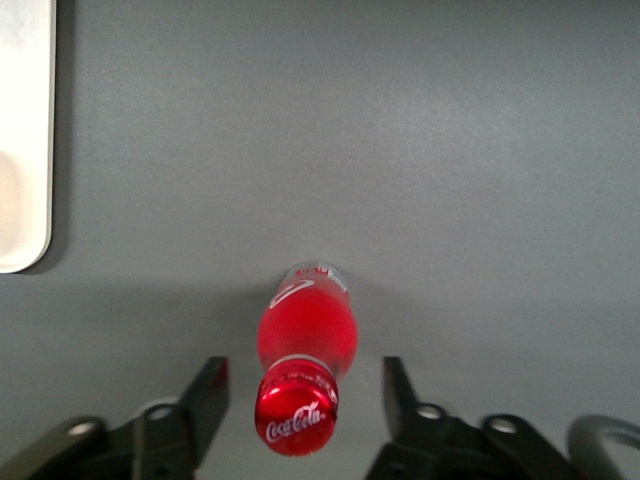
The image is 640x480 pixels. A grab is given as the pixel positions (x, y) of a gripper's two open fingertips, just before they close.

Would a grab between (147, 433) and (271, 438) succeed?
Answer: No

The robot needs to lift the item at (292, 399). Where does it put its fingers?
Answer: [[236, 372], [361, 385]]

